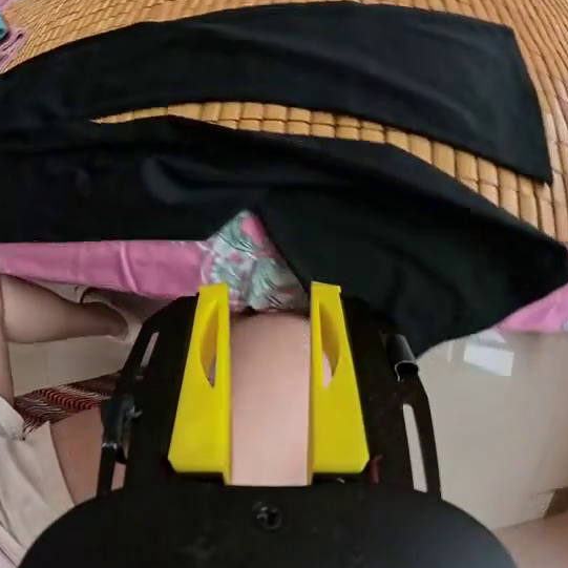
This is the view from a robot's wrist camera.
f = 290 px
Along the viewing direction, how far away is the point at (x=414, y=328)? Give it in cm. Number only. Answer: 25
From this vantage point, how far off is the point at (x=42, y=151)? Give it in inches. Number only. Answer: 11
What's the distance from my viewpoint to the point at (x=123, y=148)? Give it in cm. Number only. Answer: 26
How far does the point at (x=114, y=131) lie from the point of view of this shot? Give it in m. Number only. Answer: 0.26
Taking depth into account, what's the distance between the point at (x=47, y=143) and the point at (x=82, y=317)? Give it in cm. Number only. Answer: 42
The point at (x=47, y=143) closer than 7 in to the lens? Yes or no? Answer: no
